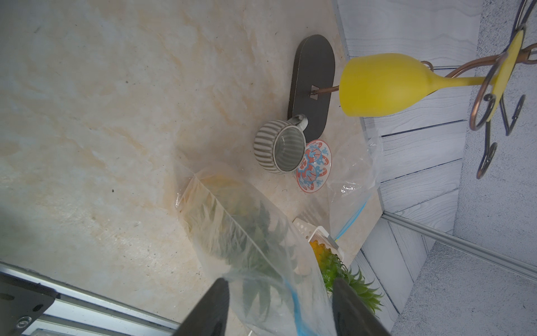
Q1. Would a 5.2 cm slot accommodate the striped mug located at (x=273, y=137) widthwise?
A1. no

